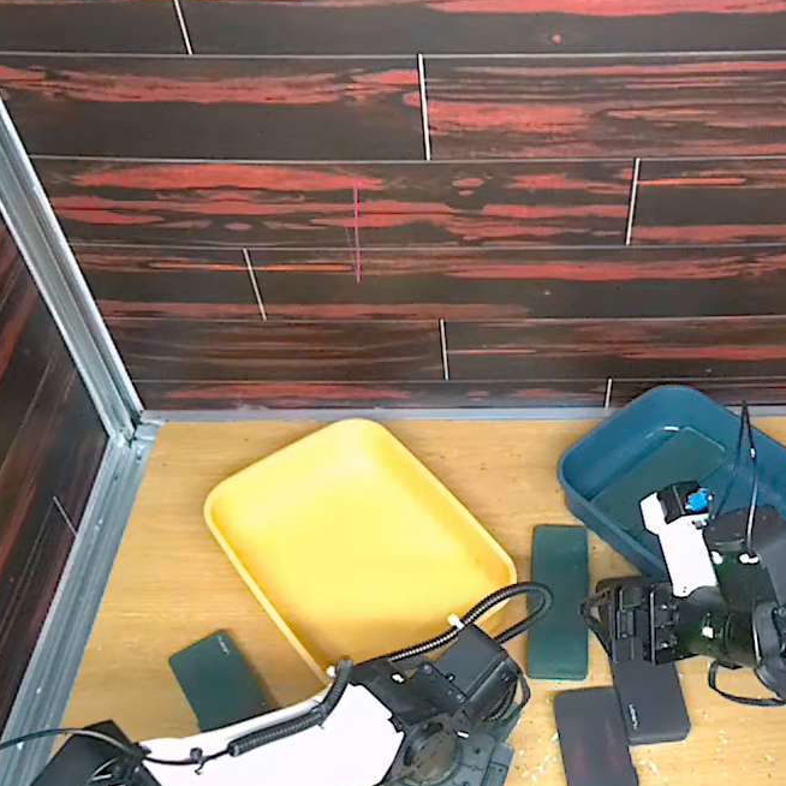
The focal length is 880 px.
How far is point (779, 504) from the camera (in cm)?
111.9
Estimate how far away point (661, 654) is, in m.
0.719
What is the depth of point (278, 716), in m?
0.556
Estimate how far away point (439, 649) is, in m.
0.722
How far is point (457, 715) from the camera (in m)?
0.685
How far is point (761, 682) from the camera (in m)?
0.617
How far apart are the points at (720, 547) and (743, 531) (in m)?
0.028
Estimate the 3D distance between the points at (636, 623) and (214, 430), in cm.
73.0
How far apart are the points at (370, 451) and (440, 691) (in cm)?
47.8
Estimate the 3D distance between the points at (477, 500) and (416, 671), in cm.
46.0
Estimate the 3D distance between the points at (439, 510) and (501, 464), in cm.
15.1
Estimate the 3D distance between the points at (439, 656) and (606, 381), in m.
0.607
